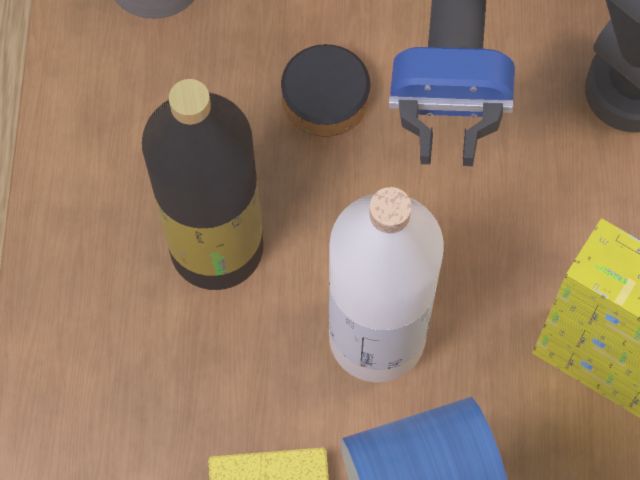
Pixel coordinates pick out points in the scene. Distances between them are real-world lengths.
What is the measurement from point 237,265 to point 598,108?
0.38 m

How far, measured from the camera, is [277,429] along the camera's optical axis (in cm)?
138.1

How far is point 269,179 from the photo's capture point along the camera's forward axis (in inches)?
57.80

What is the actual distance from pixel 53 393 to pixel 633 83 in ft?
1.96

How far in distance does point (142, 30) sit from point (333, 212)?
0.885ft

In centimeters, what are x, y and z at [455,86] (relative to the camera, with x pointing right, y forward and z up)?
(10.1, 114.9, 11.4)

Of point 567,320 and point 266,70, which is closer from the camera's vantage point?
point 567,320

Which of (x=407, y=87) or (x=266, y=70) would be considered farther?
(x=266, y=70)

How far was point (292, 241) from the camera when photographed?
1.45 m

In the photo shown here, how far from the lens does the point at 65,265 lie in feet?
4.72

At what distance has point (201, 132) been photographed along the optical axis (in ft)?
3.85

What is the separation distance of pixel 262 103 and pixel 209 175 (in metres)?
0.31

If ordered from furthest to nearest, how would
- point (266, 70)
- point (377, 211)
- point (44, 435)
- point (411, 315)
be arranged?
point (266, 70) → point (44, 435) → point (411, 315) → point (377, 211)

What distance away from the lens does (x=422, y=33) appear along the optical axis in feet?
5.00

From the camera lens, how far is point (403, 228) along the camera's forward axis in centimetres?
113.2

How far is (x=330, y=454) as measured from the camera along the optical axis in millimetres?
1372

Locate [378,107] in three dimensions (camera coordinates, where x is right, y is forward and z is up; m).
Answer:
(0.056, 1.495, 0.128)
